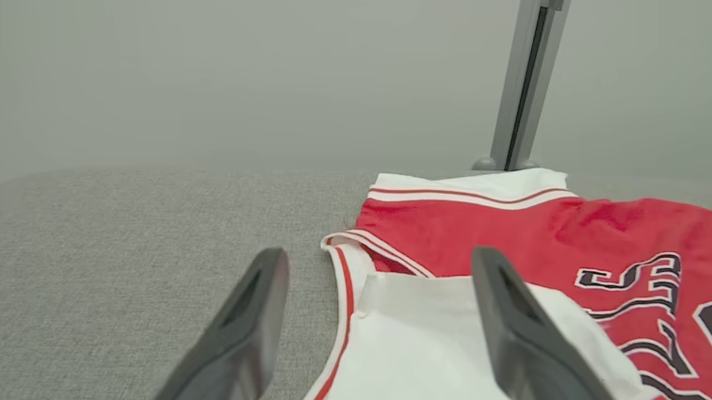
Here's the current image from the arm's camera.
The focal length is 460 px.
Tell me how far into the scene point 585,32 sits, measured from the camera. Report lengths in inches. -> 26.4 in
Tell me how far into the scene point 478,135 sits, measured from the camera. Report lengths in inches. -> 29.7 in
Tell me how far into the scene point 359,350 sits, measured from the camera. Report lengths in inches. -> 8.5 in
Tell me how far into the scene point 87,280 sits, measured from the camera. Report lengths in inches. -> 10.9 in
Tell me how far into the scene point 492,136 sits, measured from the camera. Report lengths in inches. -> 29.7 in
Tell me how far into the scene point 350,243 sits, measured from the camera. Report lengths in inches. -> 11.6 in
